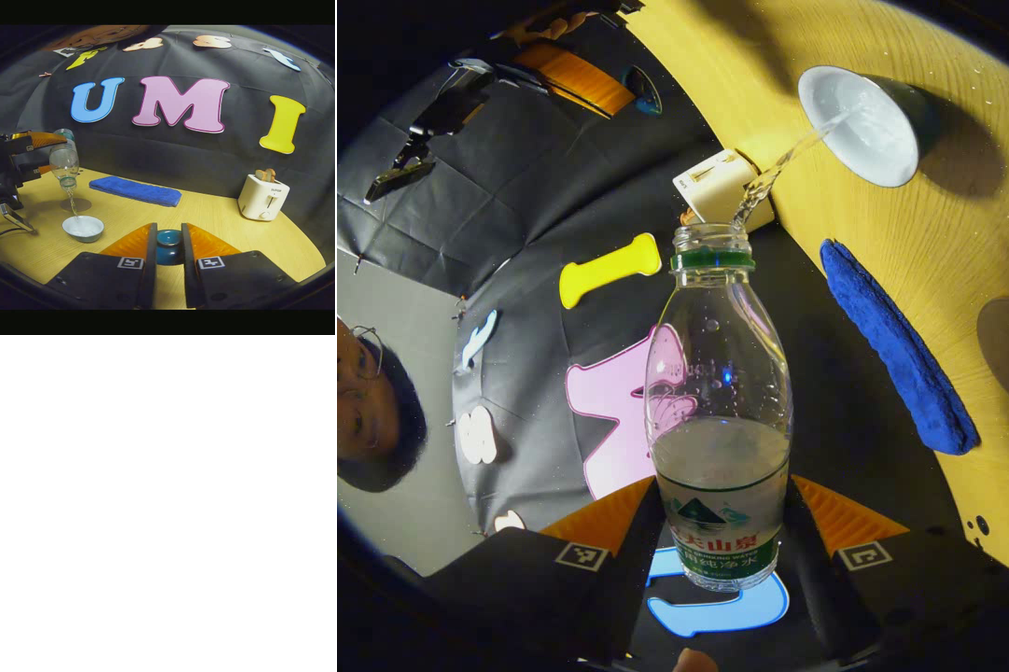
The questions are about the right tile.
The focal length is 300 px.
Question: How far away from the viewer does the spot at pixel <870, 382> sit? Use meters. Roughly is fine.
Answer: about 0.41 m

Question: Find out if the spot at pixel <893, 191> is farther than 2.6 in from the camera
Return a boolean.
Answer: true

